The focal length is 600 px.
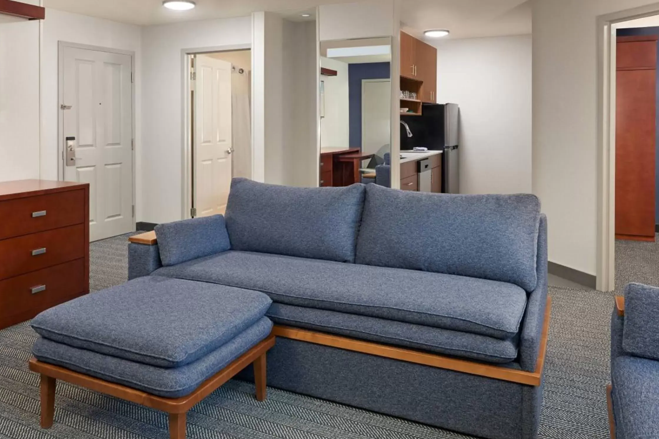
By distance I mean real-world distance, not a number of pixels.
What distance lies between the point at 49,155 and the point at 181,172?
4.32 feet

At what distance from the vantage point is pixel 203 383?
1973mm

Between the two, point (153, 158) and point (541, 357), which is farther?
point (153, 158)

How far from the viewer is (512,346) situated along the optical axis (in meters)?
2.09

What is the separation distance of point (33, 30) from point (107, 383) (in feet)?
10.8

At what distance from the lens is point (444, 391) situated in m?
2.20

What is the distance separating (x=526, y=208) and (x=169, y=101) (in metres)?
4.57

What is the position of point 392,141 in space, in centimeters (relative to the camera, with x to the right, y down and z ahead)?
(57, -71, 549)

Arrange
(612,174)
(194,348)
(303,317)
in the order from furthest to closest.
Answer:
(612,174) → (303,317) → (194,348)

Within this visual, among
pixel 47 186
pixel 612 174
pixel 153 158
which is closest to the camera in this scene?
pixel 47 186

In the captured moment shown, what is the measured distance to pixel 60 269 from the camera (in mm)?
3640

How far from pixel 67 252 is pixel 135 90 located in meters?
3.09

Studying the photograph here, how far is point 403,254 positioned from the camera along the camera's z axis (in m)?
2.76

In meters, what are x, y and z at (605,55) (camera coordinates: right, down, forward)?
(1.94, -1.16, 4.34)

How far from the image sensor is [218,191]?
22.4 ft

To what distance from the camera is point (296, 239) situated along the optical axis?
3020mm

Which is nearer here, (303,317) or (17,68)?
(303,317)

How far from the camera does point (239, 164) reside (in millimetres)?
7373

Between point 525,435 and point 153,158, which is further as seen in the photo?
point 153,158

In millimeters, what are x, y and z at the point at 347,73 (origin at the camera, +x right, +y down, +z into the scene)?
(162, -1349, 5616)

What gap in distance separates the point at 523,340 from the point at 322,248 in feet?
3.78

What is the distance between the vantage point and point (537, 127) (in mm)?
5015

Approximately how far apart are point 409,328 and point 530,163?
6.11m
